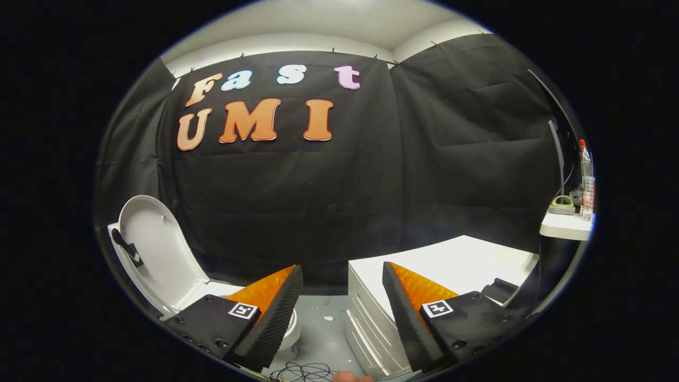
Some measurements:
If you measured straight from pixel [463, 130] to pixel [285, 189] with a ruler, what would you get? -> roughly 115.9 centimeters
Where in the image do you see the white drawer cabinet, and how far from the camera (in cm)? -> [456, 259], 40.8 centimeters
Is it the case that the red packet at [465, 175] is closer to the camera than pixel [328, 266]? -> no red packet in this image
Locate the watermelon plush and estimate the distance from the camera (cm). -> not in the image
